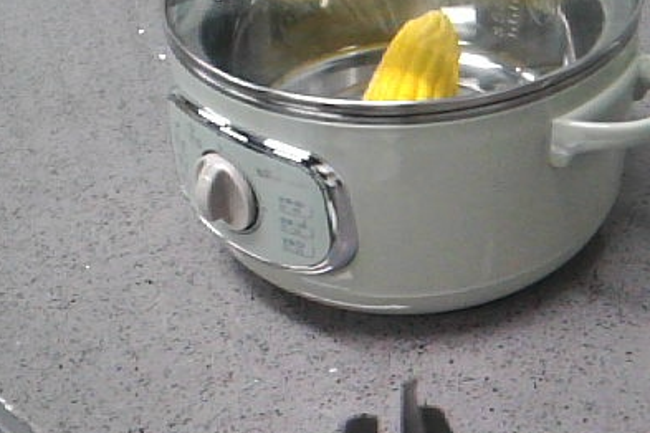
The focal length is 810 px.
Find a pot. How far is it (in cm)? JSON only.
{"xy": [432, 205], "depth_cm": 35.5}
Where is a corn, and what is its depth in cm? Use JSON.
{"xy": [417, 66], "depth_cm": 43.9}
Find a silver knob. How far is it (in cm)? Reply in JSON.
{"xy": [224, 194], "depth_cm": 37.4}
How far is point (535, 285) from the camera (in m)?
0.446
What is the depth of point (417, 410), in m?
0.105
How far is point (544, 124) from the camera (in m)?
0.345
